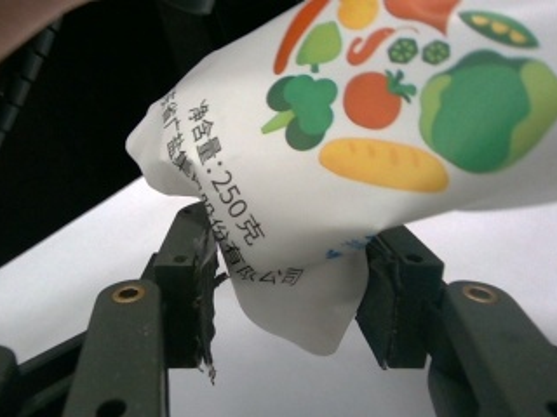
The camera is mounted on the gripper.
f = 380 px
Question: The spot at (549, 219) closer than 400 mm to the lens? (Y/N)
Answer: Y

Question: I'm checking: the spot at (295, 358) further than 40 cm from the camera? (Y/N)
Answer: N

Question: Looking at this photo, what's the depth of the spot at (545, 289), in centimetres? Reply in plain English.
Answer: In this image, the depth of the spot at (545, 289) is roughly 16.9 cm.

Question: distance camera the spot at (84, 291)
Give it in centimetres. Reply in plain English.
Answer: In camera coordinates, the spot at (84, 291) has a depth of 26.9 cm.

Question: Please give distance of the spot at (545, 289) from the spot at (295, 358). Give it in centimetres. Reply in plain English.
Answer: Between the spot at (545, 289) and the spot at (295, 358), the distance is 11.1 cm.

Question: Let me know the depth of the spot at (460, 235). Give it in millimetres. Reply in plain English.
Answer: The spot at (460, 235) sits 212 mm from the camera.

